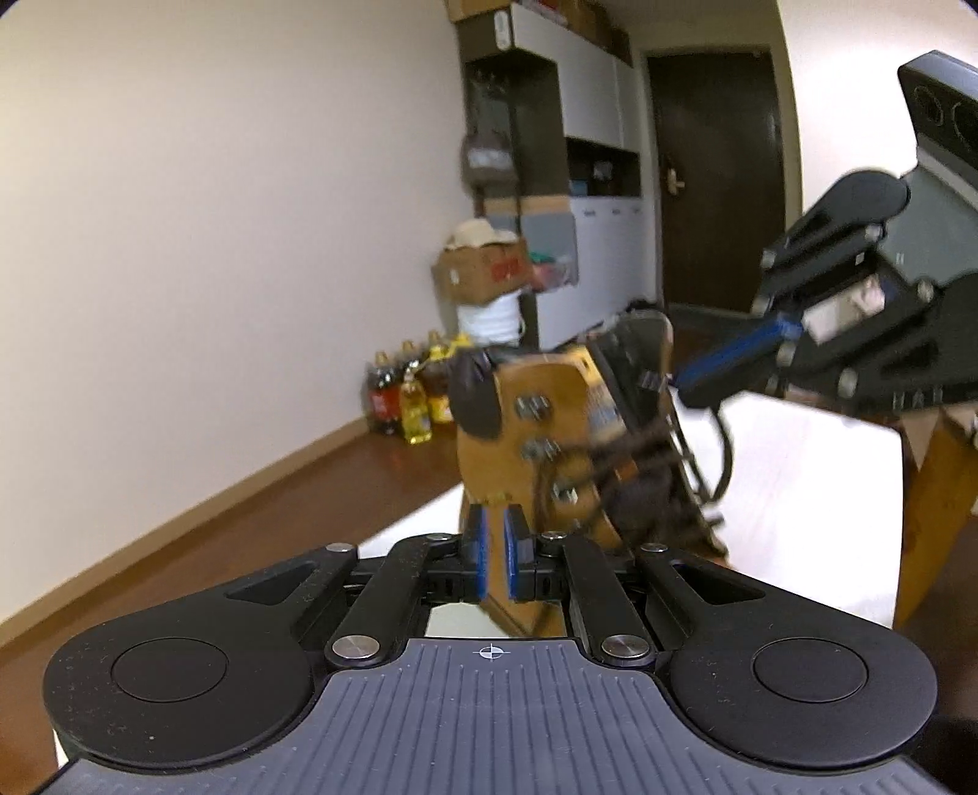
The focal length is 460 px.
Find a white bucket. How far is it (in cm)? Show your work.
Pixel: (494, 324)
Edge pixels: (459, 325), (520, 316)
Apparent size = sqrt((520 - 459)^2 + (325 - 316)^2) = 62 px
Actual size: about 32.9 cm
Depth = focal length * actual size / apparent size = 460 * 32.9 / 62 = 244.1 cm
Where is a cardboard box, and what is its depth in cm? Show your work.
Pixel: (474, 277)
Edge pixels: (479, 248), (487, 302)
Apparent size = sqrt((487 - 479)^2 + (302 - 248)^2) = 55 px
Actual size: about 26.8 cm
Depth = focal length * actual size / apparent size = 460 * 26.8 / 55 = 224.1 cm
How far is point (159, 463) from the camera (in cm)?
139.6
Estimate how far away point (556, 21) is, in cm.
210.7
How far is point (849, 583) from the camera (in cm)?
26.3
